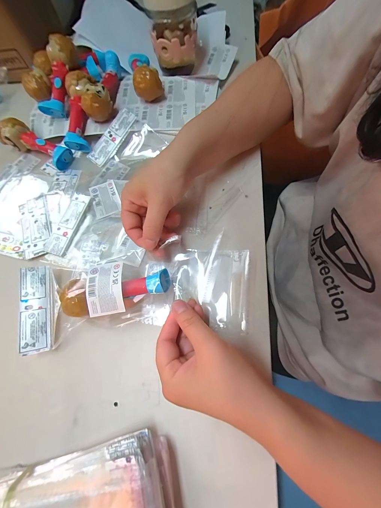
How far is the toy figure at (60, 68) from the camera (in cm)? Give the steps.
Opposite edges: (65, 36), (53, 117)
Real size ≈ 13.9 cm
Size in pixels = sqrt((65 - 53)^2 + (117 - 36)^2) = 82 px
Focal length ≈ 210 px
Distance = focal length * real size / size in pixels = 210 * 13.9 / 82 = 35.6 cm
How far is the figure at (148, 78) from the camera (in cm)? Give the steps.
Opposite edges: (137, 53), (152, 102)
Real size ≈ 8.8 cm
Size in pixels = sqrt((152 - 137)^2 + (102 - 53)^2) = 51 px
Distance = focal length * real size / size in pixels = 210 * 8.8 / 51 = 36.2 cm
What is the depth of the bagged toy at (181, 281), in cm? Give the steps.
Opposite edges: (20, 307), (247, 284)
Real size ≈ 27.5 cm
Size in pixels = sqrt((247 - 20)^2 + (307 - 284)^2) = 228 px
Distance = focal length * real size / size in pixels = 210 * 27.5 / 228 = 25.3 cm
